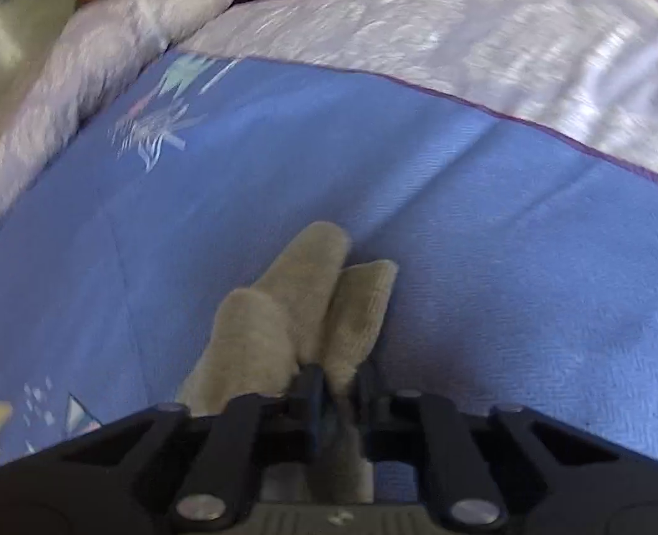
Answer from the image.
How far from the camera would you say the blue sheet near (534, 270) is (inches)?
6.2 in from the camera.
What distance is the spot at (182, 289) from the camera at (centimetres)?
28.5 cm, roughly.
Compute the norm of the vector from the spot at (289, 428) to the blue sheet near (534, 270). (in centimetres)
approx 11.4 cm
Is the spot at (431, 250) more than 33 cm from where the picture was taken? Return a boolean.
false
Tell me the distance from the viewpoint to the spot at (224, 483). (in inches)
Somewhere near 2.4 in.
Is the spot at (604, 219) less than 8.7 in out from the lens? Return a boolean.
true
